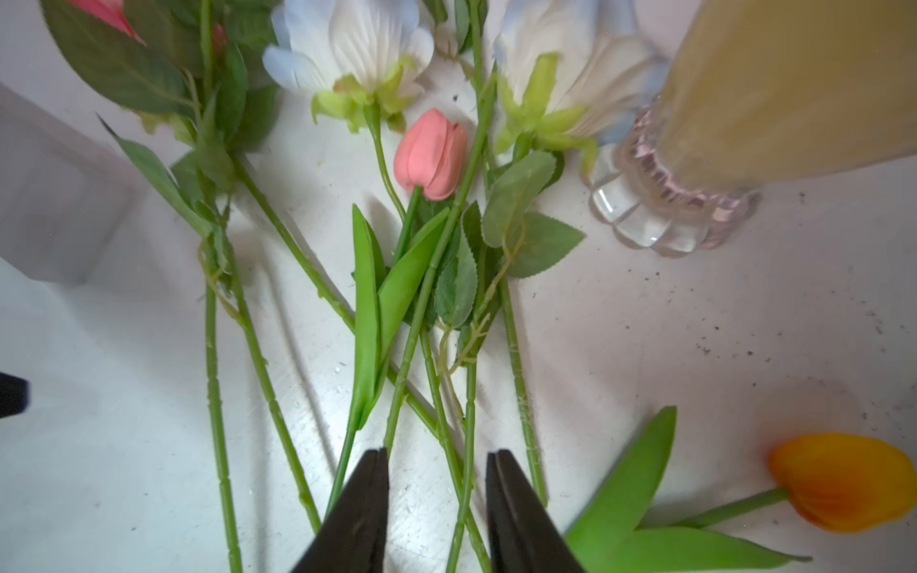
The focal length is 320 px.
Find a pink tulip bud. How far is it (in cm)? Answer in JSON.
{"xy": [431, 150], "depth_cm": 17.0}
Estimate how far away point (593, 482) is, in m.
0.169
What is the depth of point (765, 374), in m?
0.166
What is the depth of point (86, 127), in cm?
23.4
